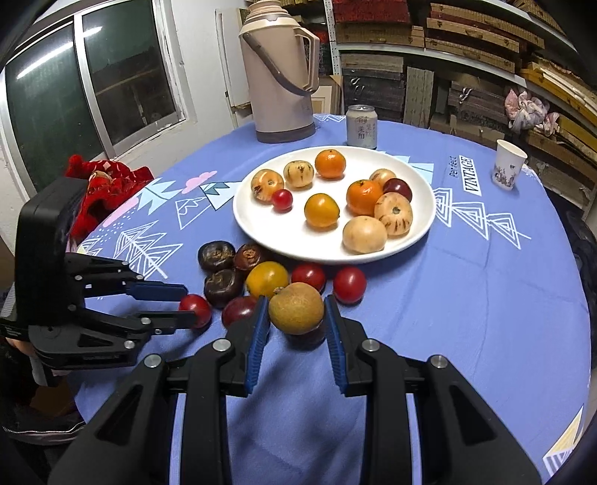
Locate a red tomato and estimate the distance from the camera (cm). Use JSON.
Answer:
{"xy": [196, 308], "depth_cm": 18.4}

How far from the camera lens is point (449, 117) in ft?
3.124

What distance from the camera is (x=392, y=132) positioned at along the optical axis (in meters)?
0.500

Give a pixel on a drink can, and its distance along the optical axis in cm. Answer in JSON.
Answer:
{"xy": [361, 126], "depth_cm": 39.4}

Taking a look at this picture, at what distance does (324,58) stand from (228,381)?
1662 millimetres

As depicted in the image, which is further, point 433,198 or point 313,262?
point 433,198

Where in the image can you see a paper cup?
[508, 165]

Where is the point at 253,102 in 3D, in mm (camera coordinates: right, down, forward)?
(-103, -354, 479)

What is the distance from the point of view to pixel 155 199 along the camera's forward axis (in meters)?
0.405

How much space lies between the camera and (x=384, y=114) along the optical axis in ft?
3.857

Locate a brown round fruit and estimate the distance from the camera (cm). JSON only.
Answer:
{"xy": [297, 312], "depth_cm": 10.9}

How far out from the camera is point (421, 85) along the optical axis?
920 mm

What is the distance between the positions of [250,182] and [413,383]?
31.5cm

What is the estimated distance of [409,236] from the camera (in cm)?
22.2

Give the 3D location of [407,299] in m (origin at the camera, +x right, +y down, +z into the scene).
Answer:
(0.105, 0.051, 0.193)

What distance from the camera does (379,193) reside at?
248mm

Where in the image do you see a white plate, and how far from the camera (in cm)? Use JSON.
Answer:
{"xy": [422, 209], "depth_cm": 24.6}

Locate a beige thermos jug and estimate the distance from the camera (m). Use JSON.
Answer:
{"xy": [278, 71], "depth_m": 0.379}

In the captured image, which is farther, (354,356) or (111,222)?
(111,222)

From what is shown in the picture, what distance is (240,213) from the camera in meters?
0.266

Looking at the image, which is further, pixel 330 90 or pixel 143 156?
pixel 330 90

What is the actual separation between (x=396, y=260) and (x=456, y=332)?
0.102 m

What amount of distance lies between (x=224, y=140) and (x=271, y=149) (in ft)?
0.650
